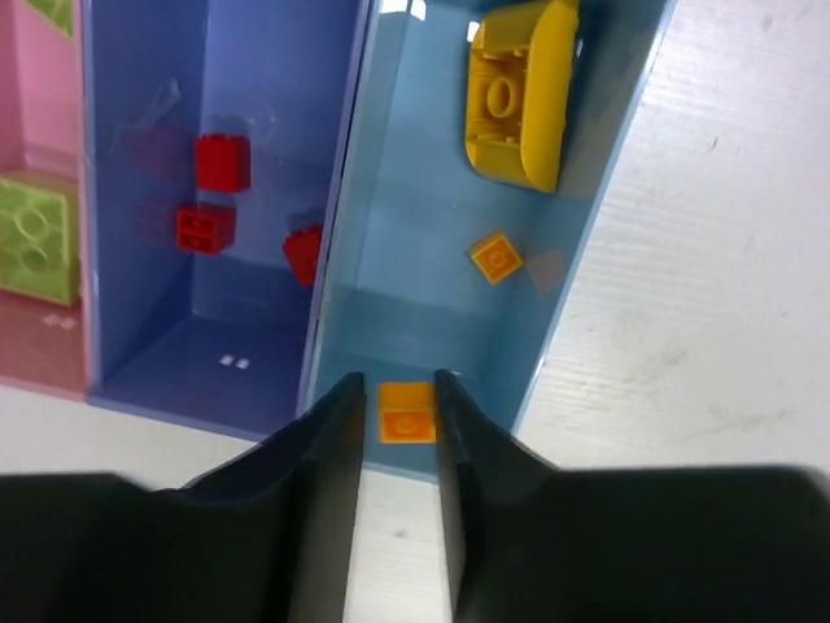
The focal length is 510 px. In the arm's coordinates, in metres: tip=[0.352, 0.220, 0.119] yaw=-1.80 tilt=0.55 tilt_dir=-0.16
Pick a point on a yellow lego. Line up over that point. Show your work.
Yellow lego: at (494, 253)
Spot straight below the gripper: (399, 381)
Error right in the image ~ 0.034 m
Error up in the image ~ 0.022 m
Image right, in the arm's axes = (cos(yaw), sin(yaw)) = (cos(-1.80), sin(-1.80)) = (-0.227, -0.974)
Image up, in the arm's axes = (-sin(yaw), cos(yaw)) = (0.974, -0.227)
Move = error right * image right + error up * image up = 0.034 * (-0.227, -0.974) + 0.022 * (0.974, -0.227) = (0.014, -0.038) m
Target = tip + move = (0.352, 0.220) + (0.014, -0.038) = (0.366, 0.182) m
Distance to move = sqrt(0.014**2 + (-0.038)**2) = 0.040 m
Lined up before the move (within 0.02 m)? 0.040 >= 0.02, so no
